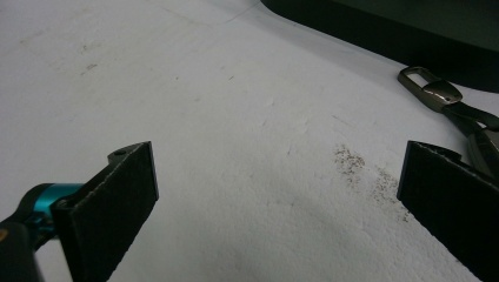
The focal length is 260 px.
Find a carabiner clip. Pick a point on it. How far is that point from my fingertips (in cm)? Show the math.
Where the fingertips would meet: at (269, 155), depth ≈ 11.2 cm
Carabiner clip: at (437, 94), depth ≈ 16.7 cm
Forward = object depth - fingertip depth = 16.7 - 11.2 = 5.5 cm
Right of the fingertips ≈ 11.5 cm
Down from the fingertips ≈ -3.7 cm
Distance = sqrt(forward^2 + right^2 + down^2) = sqrt(5.5^2 + 11.5^2 + (-3.7)^2) = 13.3 cm
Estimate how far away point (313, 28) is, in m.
0.23
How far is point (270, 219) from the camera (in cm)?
13.6
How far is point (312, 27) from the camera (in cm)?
23.1
